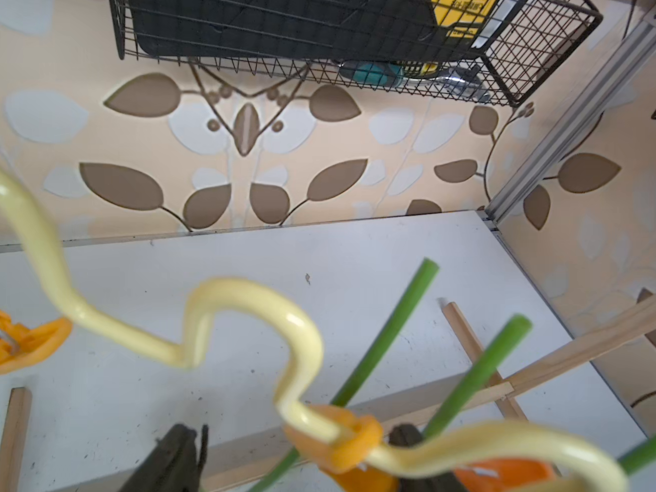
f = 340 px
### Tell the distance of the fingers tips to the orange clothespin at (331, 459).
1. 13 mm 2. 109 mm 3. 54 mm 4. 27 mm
4

